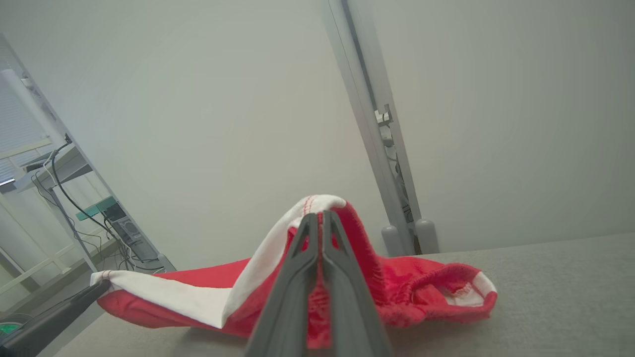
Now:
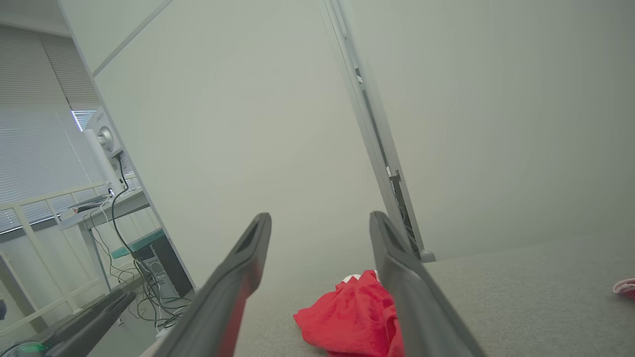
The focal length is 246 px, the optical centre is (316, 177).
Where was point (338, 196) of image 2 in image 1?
[306, 150]
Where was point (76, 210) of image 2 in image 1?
[25, 169]
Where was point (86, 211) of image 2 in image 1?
[34, 171]
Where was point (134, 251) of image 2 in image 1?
[102, 211]
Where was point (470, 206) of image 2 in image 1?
[493, 165]
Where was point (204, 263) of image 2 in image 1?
[167, 231]
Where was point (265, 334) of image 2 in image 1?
out of view
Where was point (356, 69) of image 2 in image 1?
out of view
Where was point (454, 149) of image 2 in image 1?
[480, 76]
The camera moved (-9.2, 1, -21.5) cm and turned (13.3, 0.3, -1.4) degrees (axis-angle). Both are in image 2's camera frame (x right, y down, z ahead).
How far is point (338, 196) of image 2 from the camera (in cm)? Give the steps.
Same point in image 1: (306, 150)
Lens distortion: small
Corrected for the turn = (306, 150) rotated by (-13.3, -0.3, 1.4) degrees = (305, 207)
Disparity in x = 305 - 338 = -33 px
Pixels from centre = 305 - 316 = -11 px
Depth = (focal length × move right - pixels from centre × move ahead) / disparity = (246 × (-9.2) - (-11) × (-21.5)) / (-33) = (-2263.2 - 236.5) / (-33) = -2499.7 / (-33) = 75.7 cm
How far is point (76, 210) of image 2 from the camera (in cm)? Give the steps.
Same point in image 1: (25, 169)
Lens distortion: too large to triangulate
Depth ≈ 125.6 cm
